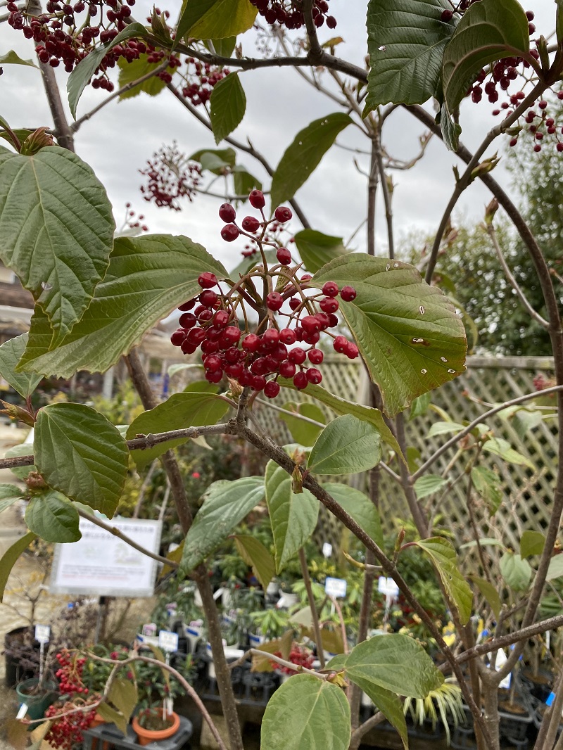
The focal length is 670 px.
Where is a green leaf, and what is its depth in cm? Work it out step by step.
Location: (124, 304)
Edge pixels: (37, 371), (200, 245)
Size in the image = √((200 − 37)² + (371 − 245)²) = 206 px
Physical size ≈ 9.8 cm
Depth = focal length × physical size ÷ size in the image = 670 × 9.8 ÷ 206 = 31.9 cm
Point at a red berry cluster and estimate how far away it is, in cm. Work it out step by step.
Location: (276, 335)
Edge pixels: (229, 203), (279, 392)
Size in the image = √((279 − 229)² + (392 − 203)²) = 196 px
Physical size ≈ 9.7 cm
Depth = focal length × physical size ÷ size in the image = 670 × 9.7 ÷ 196 = 33.2 cm
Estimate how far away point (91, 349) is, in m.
0.314
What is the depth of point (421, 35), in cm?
37.4
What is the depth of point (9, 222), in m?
0.277
